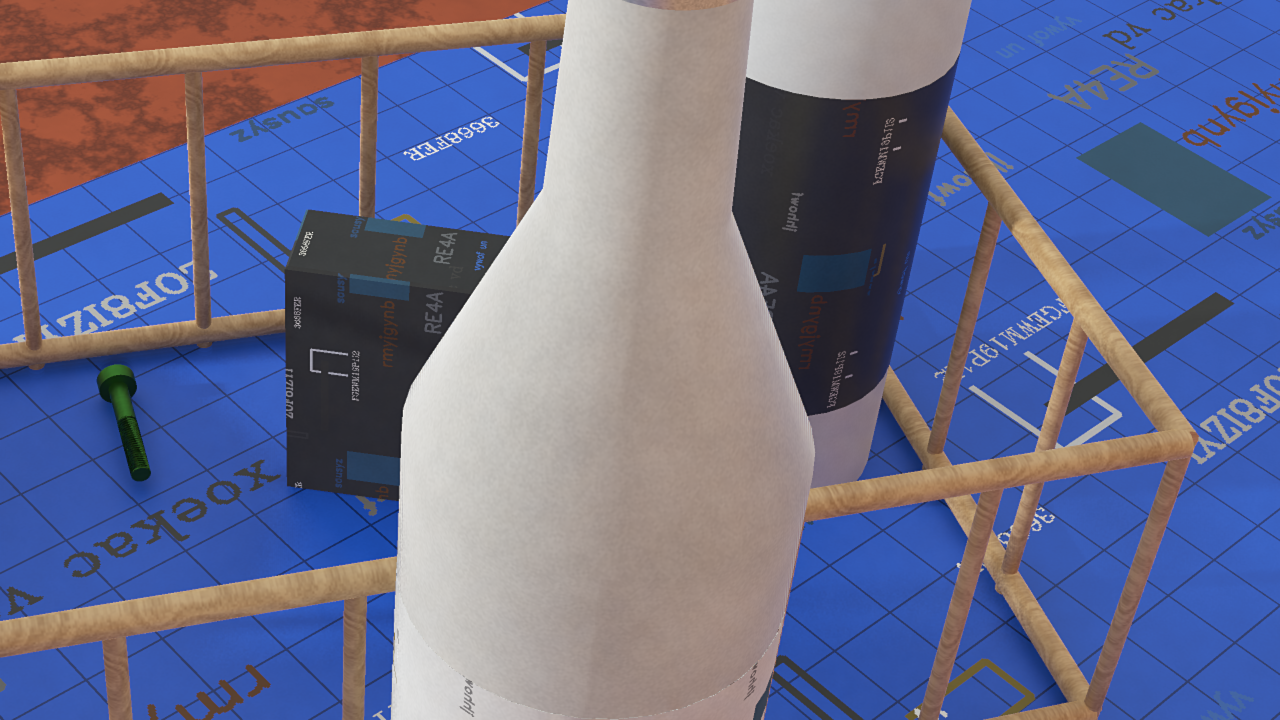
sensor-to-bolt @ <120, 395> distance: 25.6 inches.
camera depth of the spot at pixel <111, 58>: 23.9 inches.
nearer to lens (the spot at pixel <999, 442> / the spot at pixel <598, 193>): The spot at pixel <598, 193>.
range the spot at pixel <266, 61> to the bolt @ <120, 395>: 4.4 inches.
